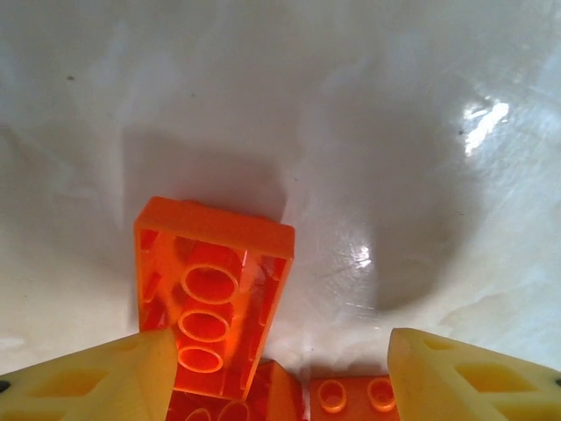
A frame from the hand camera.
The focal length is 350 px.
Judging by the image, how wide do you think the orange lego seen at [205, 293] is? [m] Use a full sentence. The real width of the orange lego seen at [205, 293] is roughly 0.032 meters.
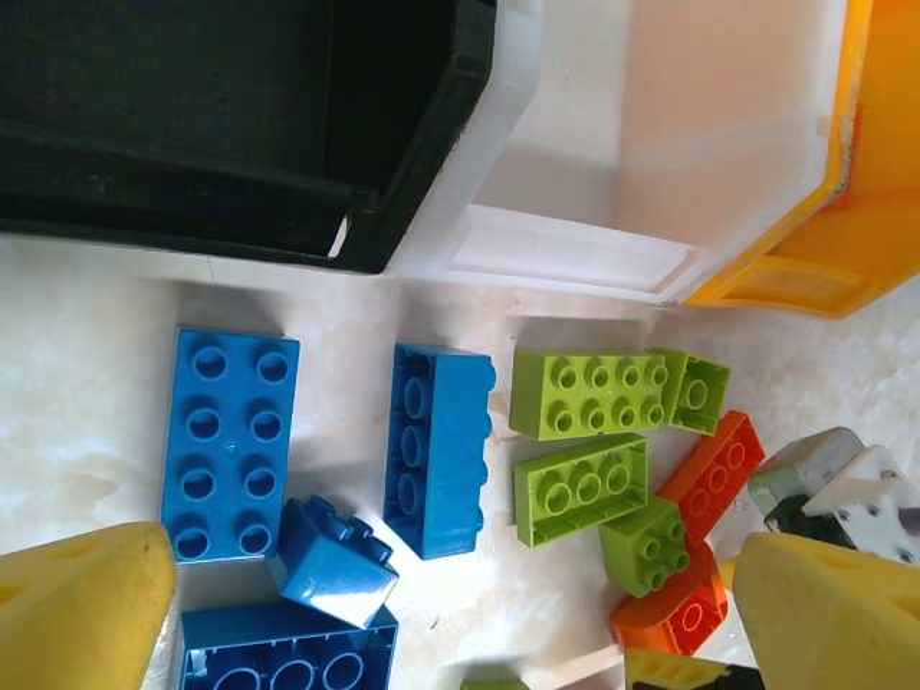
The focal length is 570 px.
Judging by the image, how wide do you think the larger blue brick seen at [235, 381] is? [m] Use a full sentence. The real width of the larger blue brick seen at [235, 381] is roughly 0.031 meters.
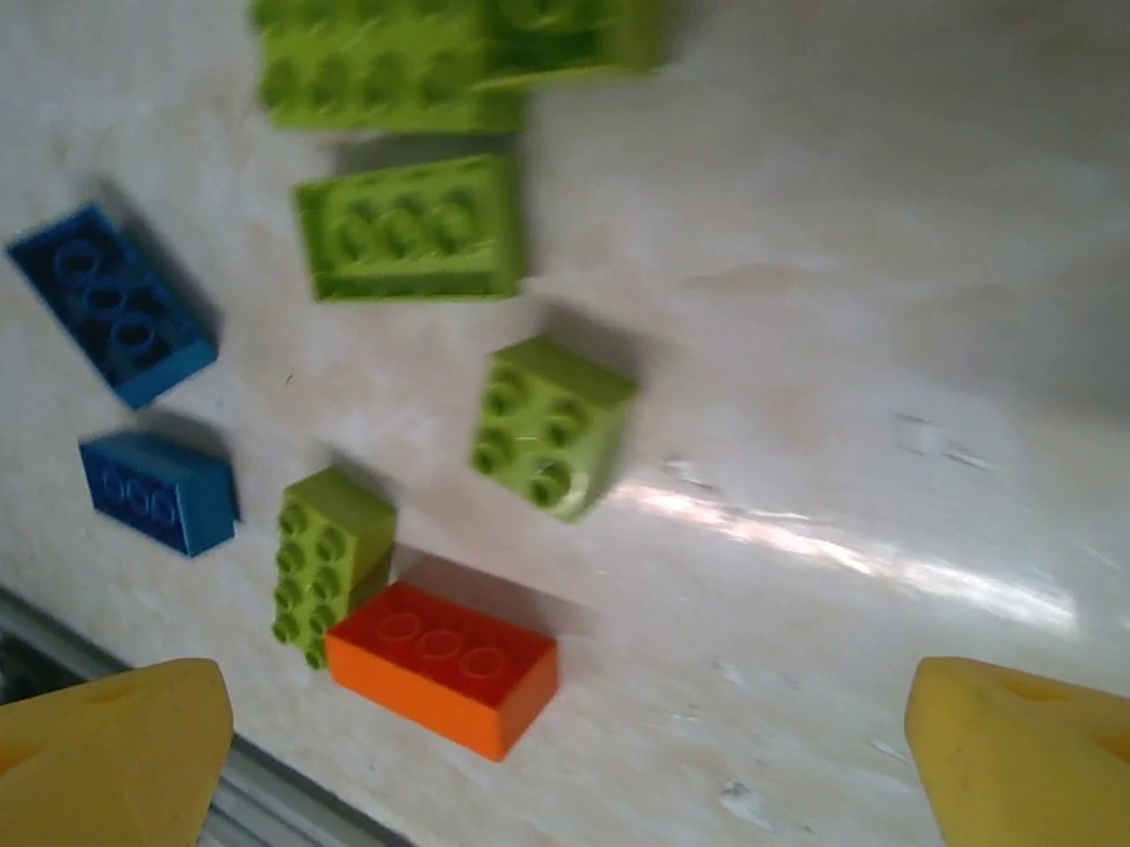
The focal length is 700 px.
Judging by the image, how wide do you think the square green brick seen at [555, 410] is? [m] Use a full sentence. The real width of the square green brick seen at [555, 410] is roughly 0.034 meters.
